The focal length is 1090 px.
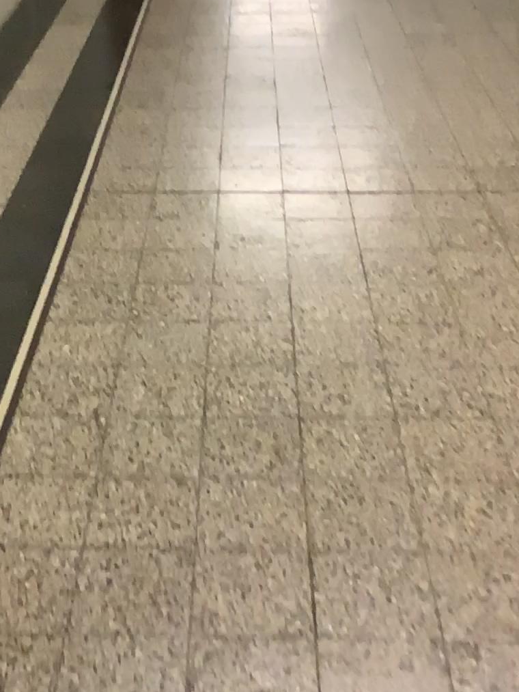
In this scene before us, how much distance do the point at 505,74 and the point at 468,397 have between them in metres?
2.37

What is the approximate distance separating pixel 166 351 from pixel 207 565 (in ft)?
2.34

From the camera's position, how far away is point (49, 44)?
4.63m

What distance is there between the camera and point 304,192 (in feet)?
10.9

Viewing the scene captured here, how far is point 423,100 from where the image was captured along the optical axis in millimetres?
4079

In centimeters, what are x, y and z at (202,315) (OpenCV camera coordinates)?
(-14, -8, 266)

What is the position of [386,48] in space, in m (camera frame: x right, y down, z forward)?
(0.55, -1.27, 4.62)

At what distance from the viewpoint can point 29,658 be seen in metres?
1.73

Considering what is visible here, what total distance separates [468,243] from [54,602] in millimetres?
1676

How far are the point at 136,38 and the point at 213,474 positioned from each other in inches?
119

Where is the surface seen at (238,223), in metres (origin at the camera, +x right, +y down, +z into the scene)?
(-0.06, -0.35, 3.12)

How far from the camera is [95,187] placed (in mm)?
3326

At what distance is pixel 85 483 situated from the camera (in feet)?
6.88

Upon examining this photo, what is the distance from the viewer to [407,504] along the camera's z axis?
2067 mm

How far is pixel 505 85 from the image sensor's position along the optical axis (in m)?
4.25

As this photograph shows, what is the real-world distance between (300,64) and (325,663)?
3154 millimetres

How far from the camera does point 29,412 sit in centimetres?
231
